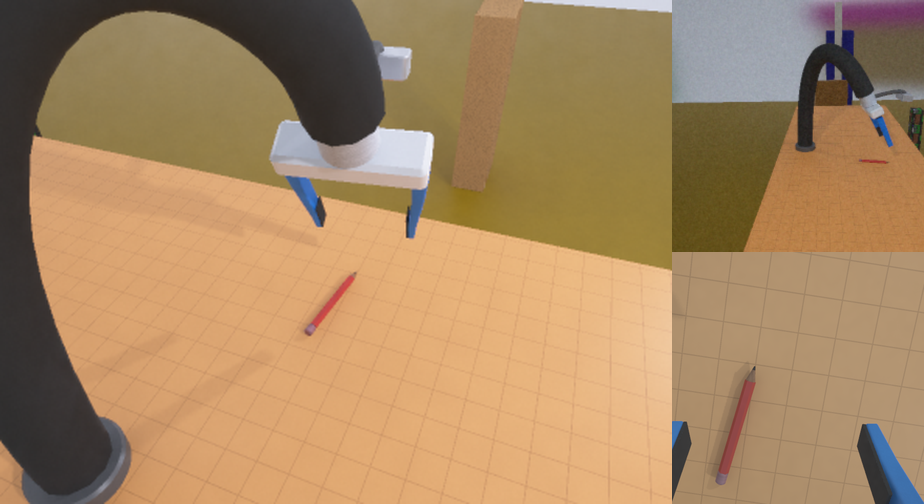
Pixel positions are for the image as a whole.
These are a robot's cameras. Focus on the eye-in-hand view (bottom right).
Is the gripper's aim off the pencil by no more than 3 cm? (Y/N)
=> N.
Tell me how much farther the gripper must advance to line up with the pencil. (in centimetres)
=> 7.3 cm.
